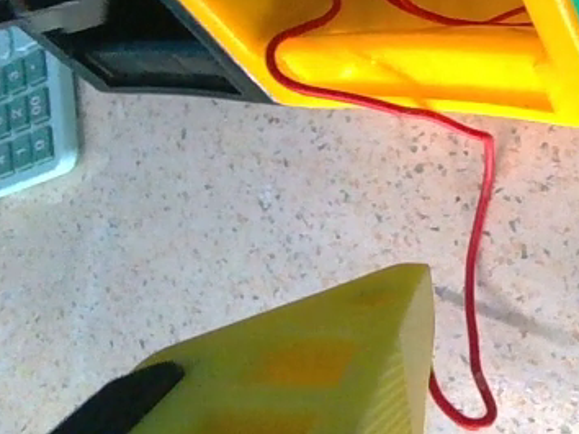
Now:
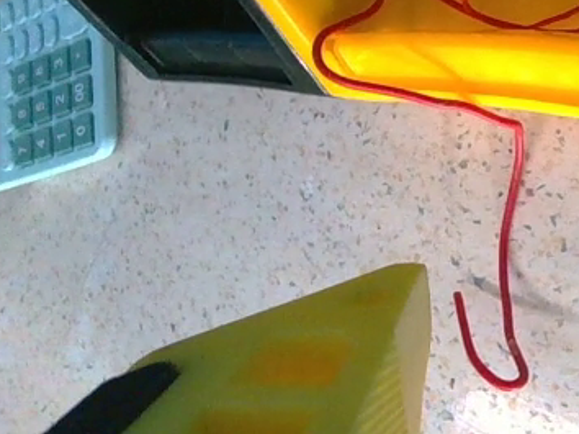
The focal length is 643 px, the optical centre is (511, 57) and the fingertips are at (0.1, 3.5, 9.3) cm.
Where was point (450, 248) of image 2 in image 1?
[410, 257]
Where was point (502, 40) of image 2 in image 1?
[451, 39]
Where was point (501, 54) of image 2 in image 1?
[450, 55]
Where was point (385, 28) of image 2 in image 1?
[337, 31]
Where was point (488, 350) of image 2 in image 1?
[453, 363]
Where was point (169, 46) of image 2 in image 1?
[116, 57]
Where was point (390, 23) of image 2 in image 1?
[343, 26]
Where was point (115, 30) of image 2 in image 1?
[52, 42]
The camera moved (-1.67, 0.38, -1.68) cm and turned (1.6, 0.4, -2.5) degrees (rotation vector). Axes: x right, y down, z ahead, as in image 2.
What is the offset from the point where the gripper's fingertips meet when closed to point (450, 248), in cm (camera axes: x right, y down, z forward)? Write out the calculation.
In image 1: (410, 257)
Lens distortion: small
With the camera's turn undone = (410, 257) rotated by (-1.6, -0.4, 2.5) degrees = (395, 272)
Shift in x = 395 - 450 = -55 px
Pixels from centre = 395 - 511 = -116 px
Depth = (focal length * move right - pixels from centre * move ahead) / shift = (643 * (-1.67) - (-116) * (-1.68)) / (-55) = (-1073.81 - 194.88) / (-55) = -1268.69 / (-55) = 23.1 cm
Right of the camera = (x - centre x) * depth / focal length = (450 - 511) * 23.1 / 643 = -2.2 cm
Down from the camera = (y - centre y) * depth / focal length = (248 - 57) * 23.1 / 643 = 6.9 cm
From the fingertips = (right, down, depth) - fingertips = (-2.2, 6.9, 23.1) - (0.1, 3.5, 9.3) = (-2.3, 3.4, 13.8) cm
Is that point where the fingertips would close? no
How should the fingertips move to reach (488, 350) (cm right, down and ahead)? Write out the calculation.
In image 1: (453, 363)
Lens distortion: small
With the camera's turn undone = (453, 363) rotated by (-1.6, -0.4, 2.5) degrees = (434, 383)
Shift in x = 434 - 488 = -54 px
Pixels from centre = 434 - 511 = -77 px
Depth = (focal length * move right - pixels from centre * move ahead) / shift = (643 * (-1.67) - (-77) * (-1.68)) / (-54) = (-1073.81 - 129.36) / (-54) = -1203.17 / (-54) = 22.3 cm
Right of the camera = (x - centre x) * depth / focal length = (488 - 511) * 22.3 / 643 = -0.8 cm
Down from the camera = (y - centre y) * depth / focal length = (350 - 57) * 22.3 / 643 = 10.2 cm
From the fingertips = (right, down, depth) - fingertips = (-0.8, 10.2, 22.3) - (0.1, 3.5, 9.3) = (-0.9, 6.7, 13.0) cm
Is that point where the fingertips would close? no
